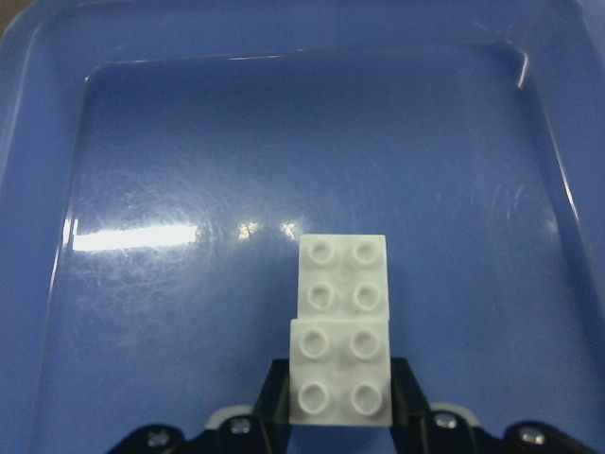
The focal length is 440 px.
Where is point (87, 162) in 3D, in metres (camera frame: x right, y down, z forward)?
(-0.100, -0.028, 0.198)

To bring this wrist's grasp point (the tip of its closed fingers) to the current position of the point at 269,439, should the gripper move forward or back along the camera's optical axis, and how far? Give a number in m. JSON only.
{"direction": "back", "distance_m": 0.050}

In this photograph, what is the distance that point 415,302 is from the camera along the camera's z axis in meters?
0.171

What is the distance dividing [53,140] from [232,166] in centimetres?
8.0

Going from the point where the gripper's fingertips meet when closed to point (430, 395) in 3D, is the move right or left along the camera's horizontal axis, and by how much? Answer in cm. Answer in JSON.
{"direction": "right", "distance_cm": 3.4}

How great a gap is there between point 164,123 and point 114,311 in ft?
0.289

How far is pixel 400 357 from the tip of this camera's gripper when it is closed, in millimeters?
26

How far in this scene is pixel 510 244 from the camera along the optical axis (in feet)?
0.586

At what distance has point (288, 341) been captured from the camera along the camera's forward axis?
0.167 m

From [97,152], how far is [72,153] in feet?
0.038

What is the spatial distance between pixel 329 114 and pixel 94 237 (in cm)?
11.7

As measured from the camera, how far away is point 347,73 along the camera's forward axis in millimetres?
212

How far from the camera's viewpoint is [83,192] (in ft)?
0.632

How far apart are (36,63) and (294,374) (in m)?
0.172

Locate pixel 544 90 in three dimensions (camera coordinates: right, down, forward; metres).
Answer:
(0.110, -0.062, 0.203)

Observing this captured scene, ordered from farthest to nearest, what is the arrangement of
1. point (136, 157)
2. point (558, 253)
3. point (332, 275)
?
point (136, 157) > point (558, 253) > point (332, 275)

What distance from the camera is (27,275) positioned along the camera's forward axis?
0.171 meters

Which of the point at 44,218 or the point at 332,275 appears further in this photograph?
the point at 44,218

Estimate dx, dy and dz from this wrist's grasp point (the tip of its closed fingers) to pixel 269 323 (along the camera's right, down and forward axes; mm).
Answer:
(-26, -21, 10)

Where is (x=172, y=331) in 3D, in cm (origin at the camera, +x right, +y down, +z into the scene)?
(-5.3, 4.2, 16.9)

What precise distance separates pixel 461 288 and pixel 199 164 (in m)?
0.123

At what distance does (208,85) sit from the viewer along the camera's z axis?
212 millimetres

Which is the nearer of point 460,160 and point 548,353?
point 548,353

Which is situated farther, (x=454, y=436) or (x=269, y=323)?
(x=269, y=323)

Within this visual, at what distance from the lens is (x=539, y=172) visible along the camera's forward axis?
0.190 meters

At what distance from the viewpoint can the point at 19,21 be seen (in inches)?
7.53

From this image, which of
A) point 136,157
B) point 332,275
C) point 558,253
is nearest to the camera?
point 332,275
